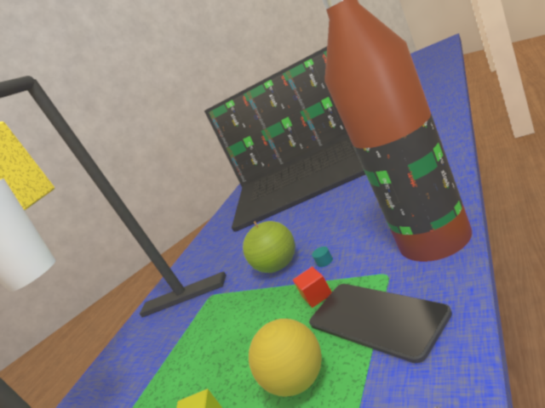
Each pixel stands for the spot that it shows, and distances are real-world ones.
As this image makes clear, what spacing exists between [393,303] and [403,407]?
114mm

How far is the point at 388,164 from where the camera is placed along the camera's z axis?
42.6 centimetres

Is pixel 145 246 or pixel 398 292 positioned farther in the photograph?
pixel 145 246

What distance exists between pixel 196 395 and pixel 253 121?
695mm

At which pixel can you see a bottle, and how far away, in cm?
(393, 133), 40.7 cm

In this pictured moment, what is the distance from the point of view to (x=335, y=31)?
0.396m

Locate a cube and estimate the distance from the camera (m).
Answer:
(312, 286), 0.490 m

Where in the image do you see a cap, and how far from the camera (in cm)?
(322, 257), 55.8 cm

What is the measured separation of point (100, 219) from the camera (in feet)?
8.676

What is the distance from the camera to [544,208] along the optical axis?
4.687 feet

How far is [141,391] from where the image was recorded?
0.519 m

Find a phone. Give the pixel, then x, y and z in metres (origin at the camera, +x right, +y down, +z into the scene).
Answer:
[382, 320], at (0.112, 0.119, 0.414)

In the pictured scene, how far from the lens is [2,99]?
2322 millimetres

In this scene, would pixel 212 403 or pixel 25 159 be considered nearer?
pixel 212 403

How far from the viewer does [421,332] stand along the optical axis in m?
0.379

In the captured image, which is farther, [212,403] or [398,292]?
[398,292]

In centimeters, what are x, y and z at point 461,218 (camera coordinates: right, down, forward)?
(21.2, 1.7, 45.8)

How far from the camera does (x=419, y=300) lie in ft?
1.361

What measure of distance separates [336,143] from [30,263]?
2.382ft

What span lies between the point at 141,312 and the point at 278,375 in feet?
1.291

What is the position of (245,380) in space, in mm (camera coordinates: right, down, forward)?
(-29, 193, 446)
